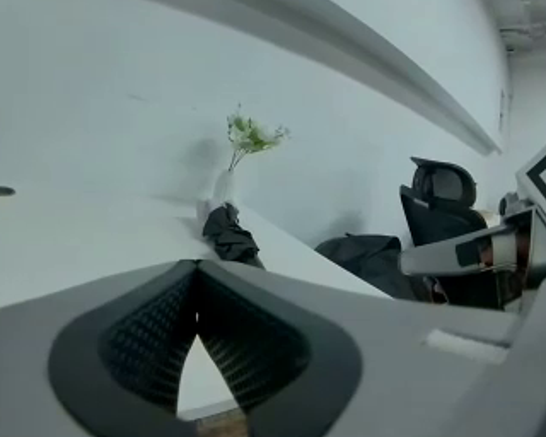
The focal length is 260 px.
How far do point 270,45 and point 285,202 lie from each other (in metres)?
0.578

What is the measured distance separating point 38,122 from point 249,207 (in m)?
0.720

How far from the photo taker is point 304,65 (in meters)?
0.846

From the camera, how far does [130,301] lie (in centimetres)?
7.5

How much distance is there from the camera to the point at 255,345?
0.294 ft

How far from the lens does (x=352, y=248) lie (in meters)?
1.000

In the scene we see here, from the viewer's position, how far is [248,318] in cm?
9.0

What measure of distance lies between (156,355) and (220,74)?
76.1 centimetres

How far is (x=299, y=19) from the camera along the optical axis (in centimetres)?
76.2

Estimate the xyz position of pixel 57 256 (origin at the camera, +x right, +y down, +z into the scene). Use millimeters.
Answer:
(-315, 83, 315)

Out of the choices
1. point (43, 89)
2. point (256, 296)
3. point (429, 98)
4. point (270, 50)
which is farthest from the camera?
point (429, 98)

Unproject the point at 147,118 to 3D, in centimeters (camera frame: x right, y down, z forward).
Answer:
(-33.3, -26.0, 59.9)

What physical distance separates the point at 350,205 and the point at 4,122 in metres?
1.384

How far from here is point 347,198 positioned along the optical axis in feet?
4.152

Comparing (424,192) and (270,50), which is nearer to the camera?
(270,50)

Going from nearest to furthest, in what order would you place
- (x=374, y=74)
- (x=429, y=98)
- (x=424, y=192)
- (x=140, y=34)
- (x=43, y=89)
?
1. (x=43, y=89)
2. (x=140, y=34)
3. (x=424, y=192)
4. (x=374, y=74)
5. (x=429, y=98)

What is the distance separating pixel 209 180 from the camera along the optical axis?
2.599ft

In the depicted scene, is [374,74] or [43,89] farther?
[374,74]

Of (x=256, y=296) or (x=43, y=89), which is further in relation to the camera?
(x=43, y=89)

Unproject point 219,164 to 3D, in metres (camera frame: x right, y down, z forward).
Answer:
(-0.165, -0.165, 0.792)

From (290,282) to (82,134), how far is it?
670 millimetres

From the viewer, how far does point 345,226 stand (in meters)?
1.336

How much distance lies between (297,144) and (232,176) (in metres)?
0.355
